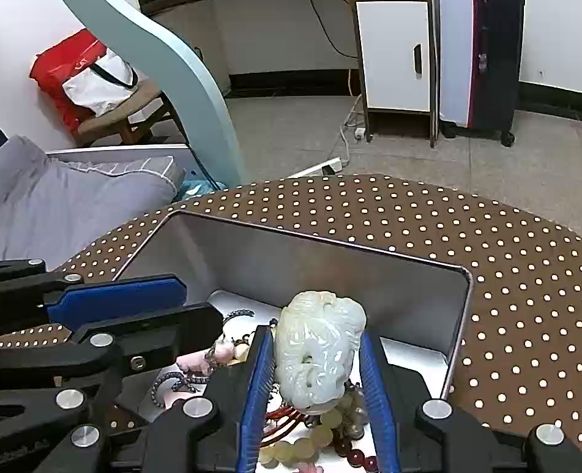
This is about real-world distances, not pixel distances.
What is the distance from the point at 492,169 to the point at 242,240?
1441mm

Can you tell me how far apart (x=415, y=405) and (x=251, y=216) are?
0.684 ft

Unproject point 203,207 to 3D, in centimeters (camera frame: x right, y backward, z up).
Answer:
(-6.9, -29.3, 2.3)

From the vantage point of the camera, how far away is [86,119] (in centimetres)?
141.8

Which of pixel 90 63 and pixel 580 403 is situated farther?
pixel 90 63

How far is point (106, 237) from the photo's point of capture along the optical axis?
0.293 metres

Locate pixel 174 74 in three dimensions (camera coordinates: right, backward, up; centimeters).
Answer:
(-21.6, -62.8, 29.6)

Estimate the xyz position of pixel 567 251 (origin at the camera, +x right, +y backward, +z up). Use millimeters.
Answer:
(171, -190, -8)

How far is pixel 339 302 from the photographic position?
0.128 metres

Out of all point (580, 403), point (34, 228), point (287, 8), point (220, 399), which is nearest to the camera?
point (220, 399)

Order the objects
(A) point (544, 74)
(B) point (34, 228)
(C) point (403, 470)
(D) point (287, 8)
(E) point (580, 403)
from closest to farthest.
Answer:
(C) point (403, 470)
(E) point (580, 403)
(B) point (34, 228)
(A) point (544, 74)
(D) point (287, 8)

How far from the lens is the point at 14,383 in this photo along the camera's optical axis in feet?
0.229

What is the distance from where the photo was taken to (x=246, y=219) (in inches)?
10.69

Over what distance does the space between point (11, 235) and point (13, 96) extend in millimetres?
889

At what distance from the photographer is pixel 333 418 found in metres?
0.147

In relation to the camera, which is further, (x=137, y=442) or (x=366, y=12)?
(x=366, y=12)

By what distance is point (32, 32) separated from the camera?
1.175m

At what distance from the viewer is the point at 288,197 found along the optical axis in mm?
279

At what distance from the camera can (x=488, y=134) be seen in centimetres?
150.1

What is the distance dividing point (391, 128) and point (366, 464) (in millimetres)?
1673

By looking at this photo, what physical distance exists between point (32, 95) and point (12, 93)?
0.105 m

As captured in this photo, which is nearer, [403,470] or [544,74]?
[403,470]
